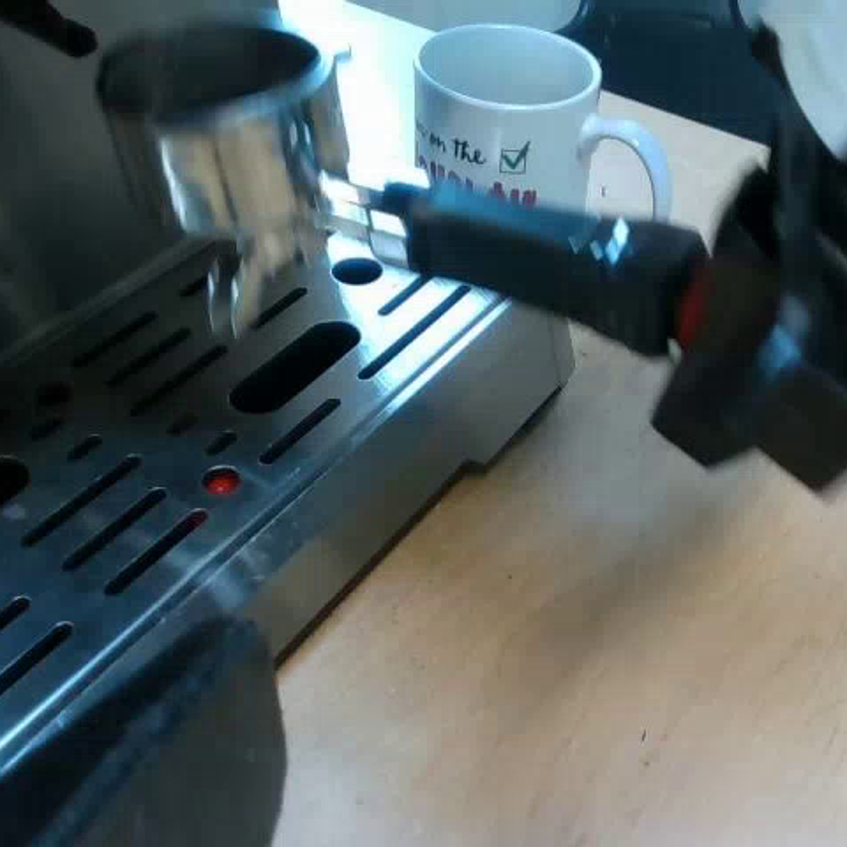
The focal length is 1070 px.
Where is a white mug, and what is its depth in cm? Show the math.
Position in the image: (509, 124)
Edges: (415, 102), (643, 129)
Size in pixels = √((643 - 415)² + (129 - 102)²) = 230 px
Physical size ≈ 9.7 cm
Distance = focal length × physical size / size in pixels = 1070 × 9.7 / 230 = 45.1 cm
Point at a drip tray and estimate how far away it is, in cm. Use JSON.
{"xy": [184, 475], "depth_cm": 32.3}
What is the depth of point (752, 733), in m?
0.344
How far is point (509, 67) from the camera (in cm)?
50.1
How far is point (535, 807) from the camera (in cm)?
31.8
